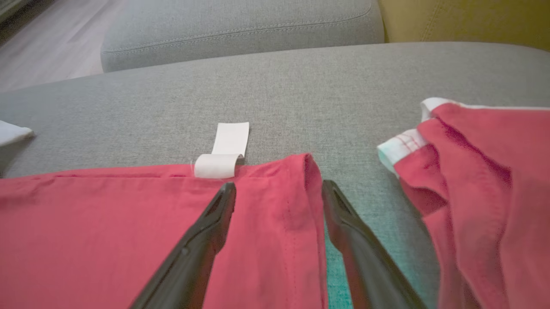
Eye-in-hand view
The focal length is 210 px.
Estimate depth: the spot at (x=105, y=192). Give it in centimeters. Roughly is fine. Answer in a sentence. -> The spot at (x=105, y=192) has a depth from the camera of 14 cm.
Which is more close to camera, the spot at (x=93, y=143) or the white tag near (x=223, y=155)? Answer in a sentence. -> The spot at (x=93, y=143) and the white tag near (x=223, y=155) differ in depth, and the closer of them is the white tag near (x=223, y=155).
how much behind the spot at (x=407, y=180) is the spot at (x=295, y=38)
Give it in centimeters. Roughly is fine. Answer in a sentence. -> Along the optical axis, the spot at (x=295, y=38) lies beyond the spot at (x=407, y=180) by 24 cm.
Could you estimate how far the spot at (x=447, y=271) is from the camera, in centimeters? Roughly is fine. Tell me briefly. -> The spot at (x=447, y=271) is at a depth of 7 cm.
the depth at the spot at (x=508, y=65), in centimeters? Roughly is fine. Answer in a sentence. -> The range from the camera to the spot at (x=508, y=65) is 19 cm.
